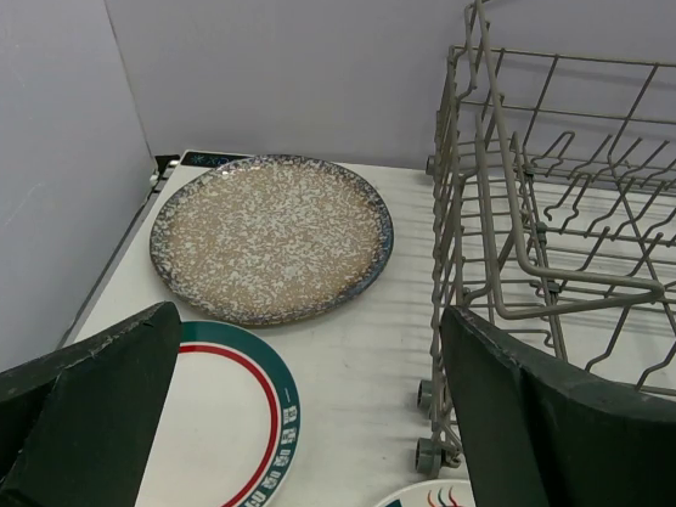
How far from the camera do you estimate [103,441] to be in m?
0.10

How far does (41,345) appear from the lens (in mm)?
463

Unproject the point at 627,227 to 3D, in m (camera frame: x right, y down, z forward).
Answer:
(0.348, -0.031, 0.577)

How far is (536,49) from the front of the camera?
0.55 m

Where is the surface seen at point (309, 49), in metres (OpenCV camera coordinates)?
(-0.034, -0.243, 0.570)

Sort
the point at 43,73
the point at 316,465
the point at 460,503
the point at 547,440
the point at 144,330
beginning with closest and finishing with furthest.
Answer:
the point at 547,440 < the point at 144,330 < the point at 460,503 < the point at 316,465 < the point at 43,73

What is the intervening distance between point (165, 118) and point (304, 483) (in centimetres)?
50.7

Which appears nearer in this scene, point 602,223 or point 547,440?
point 547,440

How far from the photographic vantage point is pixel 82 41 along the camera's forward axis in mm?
500

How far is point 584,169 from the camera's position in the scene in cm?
63.6

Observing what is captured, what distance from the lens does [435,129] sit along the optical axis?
612mm

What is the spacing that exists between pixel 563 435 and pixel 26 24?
0.52 metres

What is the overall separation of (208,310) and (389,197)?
27.9cm

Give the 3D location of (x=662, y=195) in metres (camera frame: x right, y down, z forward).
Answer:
(0.419, -0.075, 0.623)

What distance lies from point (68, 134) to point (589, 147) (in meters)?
0.62

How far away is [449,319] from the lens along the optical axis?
142 millimetres

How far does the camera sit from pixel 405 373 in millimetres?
439

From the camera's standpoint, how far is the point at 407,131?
636 millimetres

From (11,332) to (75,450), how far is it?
414 millimetres

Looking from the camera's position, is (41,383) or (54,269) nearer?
(41,383)

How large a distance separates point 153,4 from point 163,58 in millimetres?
64

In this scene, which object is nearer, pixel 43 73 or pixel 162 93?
pixel 43 73

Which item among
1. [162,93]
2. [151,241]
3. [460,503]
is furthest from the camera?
[162,93]
